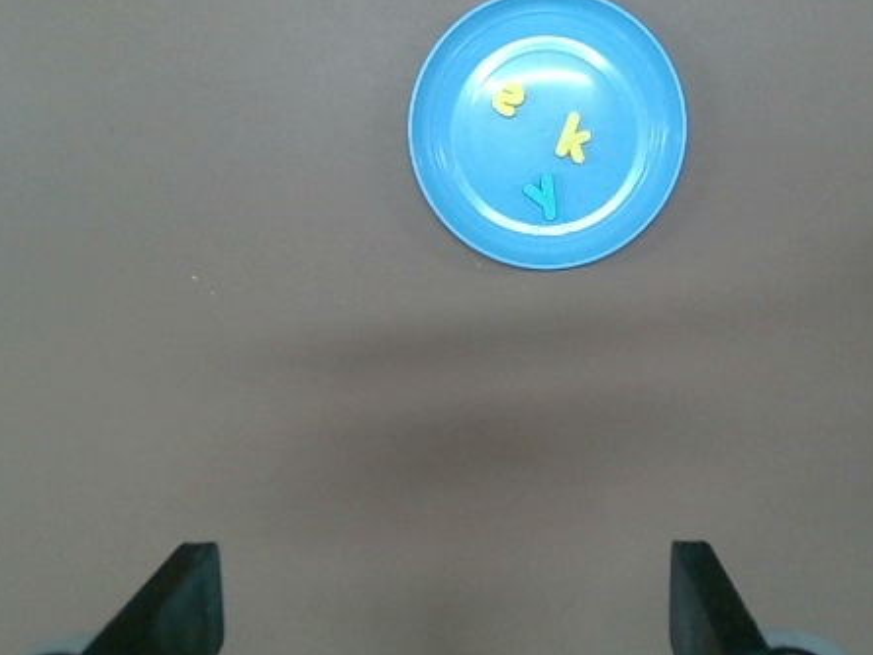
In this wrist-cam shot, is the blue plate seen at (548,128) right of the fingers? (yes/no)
yes
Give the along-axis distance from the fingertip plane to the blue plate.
41 centimeters
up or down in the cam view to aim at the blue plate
up
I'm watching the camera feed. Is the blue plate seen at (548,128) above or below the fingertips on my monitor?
above
